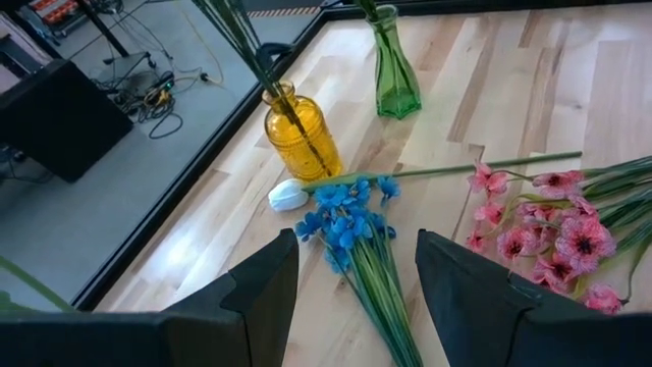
Which one is deeper in the image, pixel <614, 182> or pixel <412, 95>? Answer in a sentence.
Of pixel <412, 95> and pixel <614, 182>, the more distant from the viewpoint is pixel <412, 95>.
Check whether the distance from the camera to pixel <395, 136> exceeds 28 inches. Write 1 for yes and 0 for no.
0
Is pixel <151, 160> in front of pixel <9, 188>, as seen from the camera? Write 1 for yes and 0 for no.
1
Tell me the distance between pixel <614, 182> and pixel <412, 95>. Report lengths in inches. Answer in a sentence.
Taking depth into account, pixel <614, 182> and pixel <412, 95> are 8.9 inches apart.
Please tell me the depth of pixel <438, 52> as seen from the camera. Report lengths in inches. Answer in a sentence.
Looking through the camera, pixel <438, 52> is about 19.3 inches away.
Checking: how far is pixel <150, 149> from pixel <395, 136>, in inches? Answer in a sentence.
distance from pixel <150, 149> to pixel <395, 136> is roughly 91.1 inches
Is pixel <150, 149> at less than 40 inches from the camera? Write 1 for yes and 0 for no.
0
